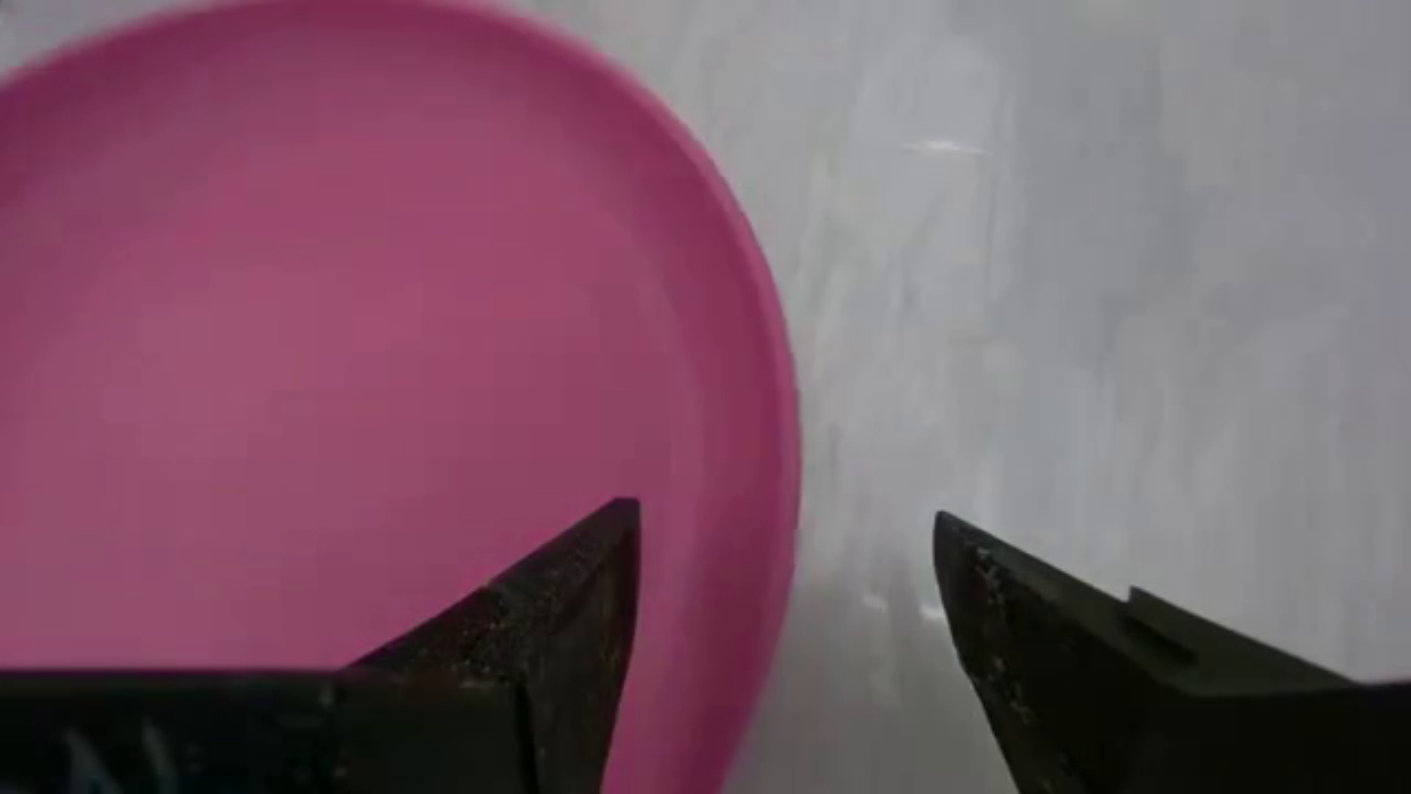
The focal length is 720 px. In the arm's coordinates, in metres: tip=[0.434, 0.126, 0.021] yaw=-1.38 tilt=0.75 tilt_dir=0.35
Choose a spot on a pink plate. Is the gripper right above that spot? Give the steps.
Pink plate: pixel (393, 327)
Spot straight below the gripper: (781, 545)
Error right in the image: about -0.074 m
Error up in the image: about 0.043 m
Image right, in the arm's axes = (cos(yaw), sin(yaw)) = (cos(-1.38), sin(-1.38)) = (0.190, -0.982)
Image up, in the arm's axes = (-sin(yaw), cos(yaw)) = (0.982, 0.190)
Move = error right * image right + error up * image up = -0.074 * (0.190, -0.982) + 0.043 * (0.982, 0.190) = (0.028, 0.081) m
New position = tip + move = (0.434, 0.126) + (0.028, 0.081) = (0.462, 0.207) m
Length of the move = sqrt(0.028^2 + 0.081^2) = 0.086 m
Lined up (within 0.02 m)? 0.086 >= 0.02, so no
